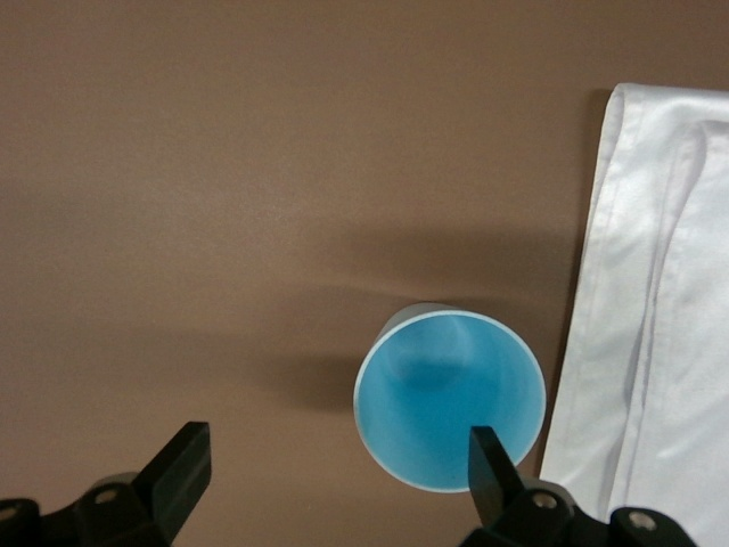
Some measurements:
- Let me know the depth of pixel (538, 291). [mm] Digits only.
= 254
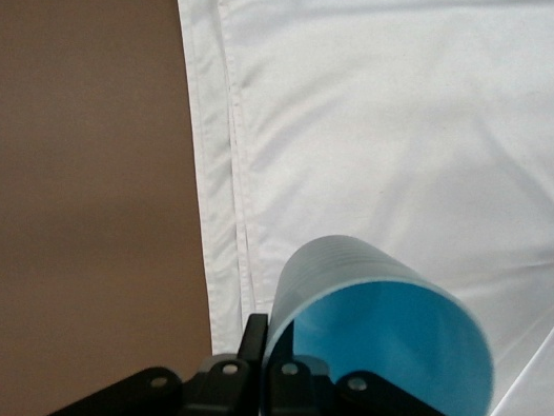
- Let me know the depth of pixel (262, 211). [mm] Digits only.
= 478
